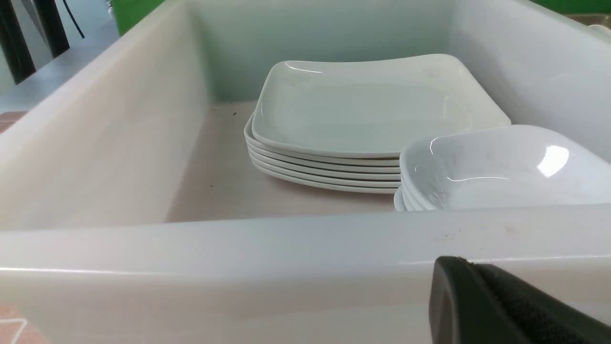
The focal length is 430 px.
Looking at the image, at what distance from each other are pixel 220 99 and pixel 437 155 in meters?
0.406

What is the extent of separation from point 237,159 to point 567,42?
1.078 feet

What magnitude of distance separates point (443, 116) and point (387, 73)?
0.359 ft

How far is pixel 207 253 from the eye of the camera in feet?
0.502

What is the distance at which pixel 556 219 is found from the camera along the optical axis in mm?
153

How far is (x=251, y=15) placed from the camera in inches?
22.36

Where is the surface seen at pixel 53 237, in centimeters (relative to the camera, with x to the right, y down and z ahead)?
(-9.5, 2.3, 16.3)

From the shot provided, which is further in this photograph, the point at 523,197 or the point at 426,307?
the point at 523,197

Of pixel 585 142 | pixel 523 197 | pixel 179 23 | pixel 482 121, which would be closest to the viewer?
pixel 523 197

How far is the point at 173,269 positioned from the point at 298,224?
47 mm

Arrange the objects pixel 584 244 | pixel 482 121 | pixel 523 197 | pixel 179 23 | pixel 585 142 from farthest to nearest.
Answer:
pixel 179 23 > pixel 482 121 > pixel 585 142 > pixel 523 197 > pixel 584 244

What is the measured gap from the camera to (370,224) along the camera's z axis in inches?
6.19

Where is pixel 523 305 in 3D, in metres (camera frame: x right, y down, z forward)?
(0.044, 0.026, 0.089)

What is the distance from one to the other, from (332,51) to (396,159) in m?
0.279

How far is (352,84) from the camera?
521 millimetres

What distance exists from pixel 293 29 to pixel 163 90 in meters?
0.225

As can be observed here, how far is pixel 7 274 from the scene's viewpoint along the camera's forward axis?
151 mm

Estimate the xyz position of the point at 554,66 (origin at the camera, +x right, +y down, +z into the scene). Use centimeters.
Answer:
(20.8, -9.3, 36.5)

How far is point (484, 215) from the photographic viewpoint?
15.6cm

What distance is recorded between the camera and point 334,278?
0.145 m

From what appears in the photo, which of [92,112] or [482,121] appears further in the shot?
[482,121]

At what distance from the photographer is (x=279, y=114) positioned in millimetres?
456

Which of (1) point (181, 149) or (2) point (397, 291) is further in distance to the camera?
(1) point (181, 149)
